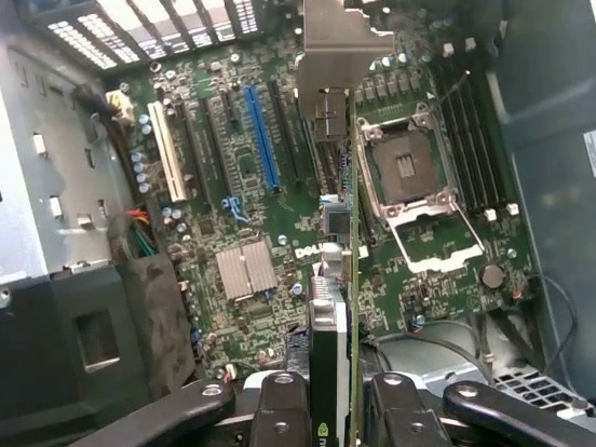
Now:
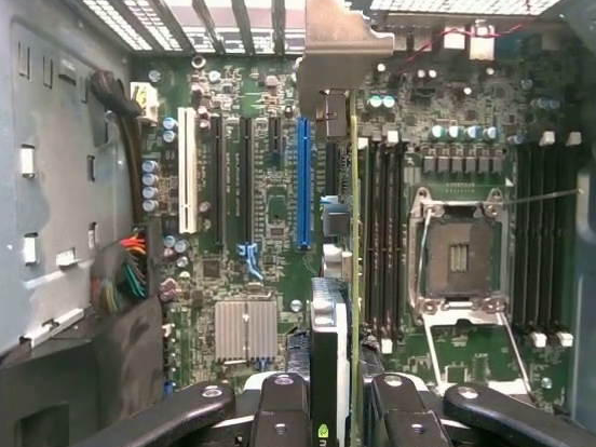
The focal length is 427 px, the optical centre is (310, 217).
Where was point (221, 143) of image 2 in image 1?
[189, 124]
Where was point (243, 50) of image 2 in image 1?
[187, 48]
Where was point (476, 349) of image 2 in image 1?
[443, 240]
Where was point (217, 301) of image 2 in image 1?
[217, 252]
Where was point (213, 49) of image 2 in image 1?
[164, 53]
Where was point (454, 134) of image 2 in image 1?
[372, 68]
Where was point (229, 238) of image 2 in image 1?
[214, 198]
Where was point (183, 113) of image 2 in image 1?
[152, 108]
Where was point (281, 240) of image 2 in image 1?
[256, 189]
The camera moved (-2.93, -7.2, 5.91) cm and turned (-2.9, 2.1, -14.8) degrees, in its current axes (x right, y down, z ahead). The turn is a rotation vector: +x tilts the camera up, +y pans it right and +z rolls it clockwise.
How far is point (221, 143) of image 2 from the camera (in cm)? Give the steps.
Match in image 1: (189, 124)
Lens distortion: small
Corrected for the turn = (189, 124) rotated by (2.9, -2.1, 14.8) degrees = (202, 70)
Parallax in y = 70 − 143 = -73 px
Pixels from centre = 70 − 217 = -147 px
Depth = (focal length × move down − pixels from centre × move ahead) ÷ parallax = (427 × (-7.2) − (-147) × 5.91) ÷ (-73) = (-3074.4 − (-868.77)) ÷ (-73) = -2205.63 ÷ (-73) = 30.2 cm
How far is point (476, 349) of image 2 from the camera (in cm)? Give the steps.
Match in image 1: (443, 240)
Lens distortion: small
Corrected for the turn = (443, 240) rotated by (2.9, -2.1, 14.8) degrees = (418, 249)
Parallax in y = 249 − 349 = -100 px
Pixels from centre = 249 − 217 = 32 px
Depth = (focal length × move down − pixels from centre × move ahead) ÷ parallax = (427 × (-7.2) − 32 × 5.91) ÷ (-100) = (-3074.4 − 189.12) ÷ (-100) = -3263.52 ÷ (-100) = 32.6 cm
